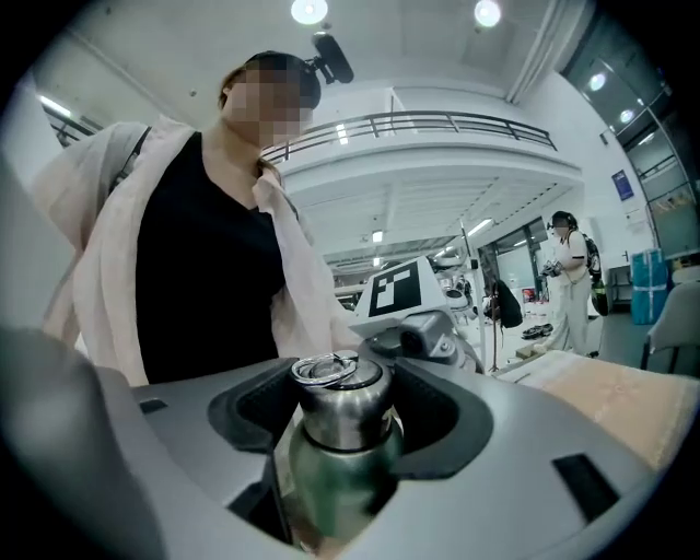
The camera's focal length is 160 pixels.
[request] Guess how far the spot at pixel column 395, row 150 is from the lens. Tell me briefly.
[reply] That's 1.62 m.
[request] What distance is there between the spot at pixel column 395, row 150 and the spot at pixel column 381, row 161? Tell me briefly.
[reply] It's about 0.23 m.
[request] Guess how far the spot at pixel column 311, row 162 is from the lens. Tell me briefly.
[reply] 1.80 m from the camera.
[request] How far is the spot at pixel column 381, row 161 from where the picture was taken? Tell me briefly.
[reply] Around 1.66 m.
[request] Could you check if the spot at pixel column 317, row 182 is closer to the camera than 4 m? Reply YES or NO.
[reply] YES.
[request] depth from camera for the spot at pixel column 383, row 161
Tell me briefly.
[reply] About 1.66 m.
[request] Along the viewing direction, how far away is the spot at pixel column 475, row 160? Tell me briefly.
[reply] 1.47 m from the camera.
